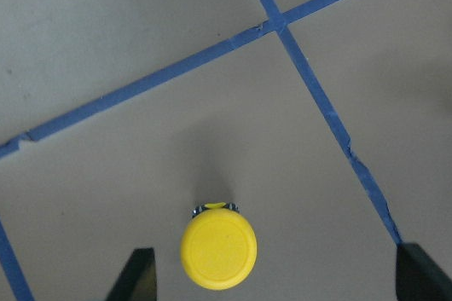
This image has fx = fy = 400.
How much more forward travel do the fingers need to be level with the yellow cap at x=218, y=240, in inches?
1.5 in
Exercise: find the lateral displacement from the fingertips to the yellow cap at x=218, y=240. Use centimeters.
2.5 cm to the left
